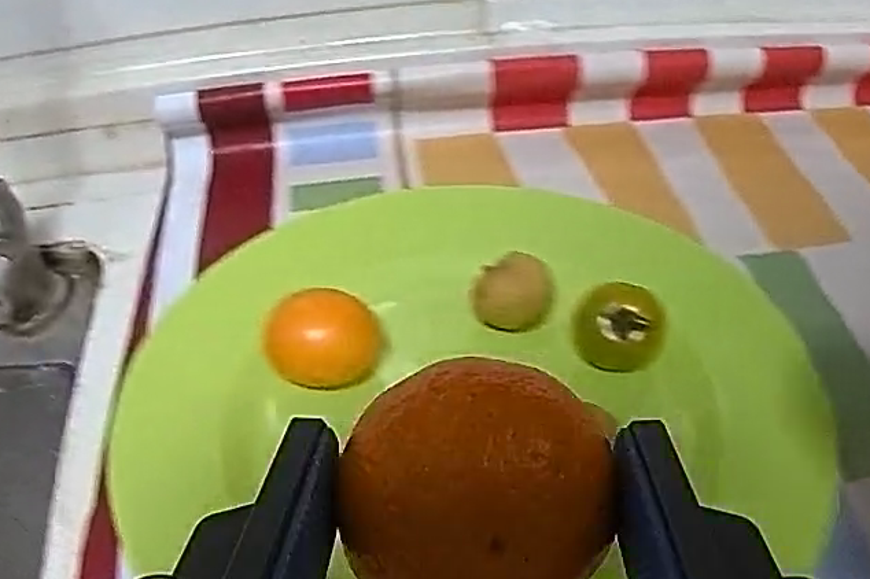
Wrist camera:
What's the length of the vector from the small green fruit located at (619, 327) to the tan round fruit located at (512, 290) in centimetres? 3.9 cm
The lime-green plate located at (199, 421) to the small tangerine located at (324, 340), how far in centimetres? 4.7 cm
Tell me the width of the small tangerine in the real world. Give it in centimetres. 3.8 cm
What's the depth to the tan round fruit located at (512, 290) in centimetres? 28.3 cm
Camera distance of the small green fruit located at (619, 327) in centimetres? 26.7 cm
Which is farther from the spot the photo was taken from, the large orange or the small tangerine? the small tangerine
